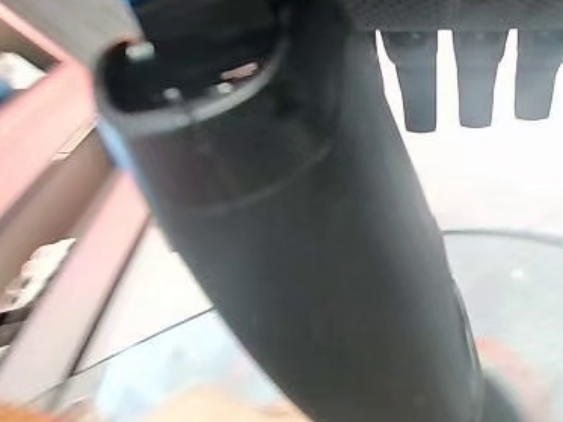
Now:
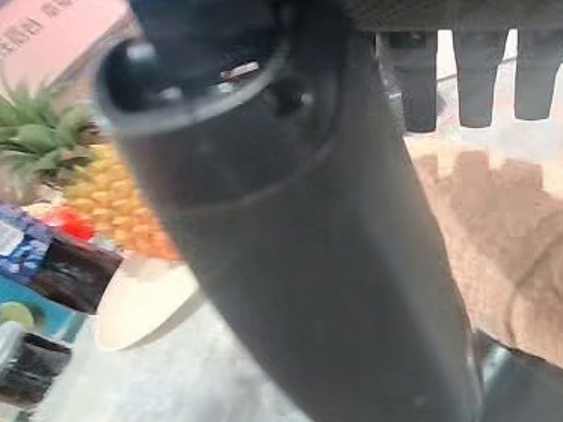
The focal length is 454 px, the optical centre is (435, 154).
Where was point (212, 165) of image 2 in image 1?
on the gripper
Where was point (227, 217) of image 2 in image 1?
on the gripper
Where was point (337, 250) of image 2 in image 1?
on the gripper
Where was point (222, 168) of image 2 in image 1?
on the gripper
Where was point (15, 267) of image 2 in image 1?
out of view
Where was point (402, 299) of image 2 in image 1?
on the gripper
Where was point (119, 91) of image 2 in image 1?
on the gripper
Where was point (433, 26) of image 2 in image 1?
on the gripper
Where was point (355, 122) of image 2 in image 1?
on the gripper
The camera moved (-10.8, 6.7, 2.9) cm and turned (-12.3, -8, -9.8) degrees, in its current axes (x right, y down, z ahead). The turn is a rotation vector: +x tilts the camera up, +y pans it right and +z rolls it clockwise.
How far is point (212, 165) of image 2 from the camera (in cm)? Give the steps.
In image 1: it moves with the camera, so can't triangulate
Depth by eye ≈ 5.1 cm
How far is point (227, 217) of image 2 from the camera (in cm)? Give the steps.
In image 1: it moves with the camera, so can't triangulate
Depth by eye ≈ 5.4 cm
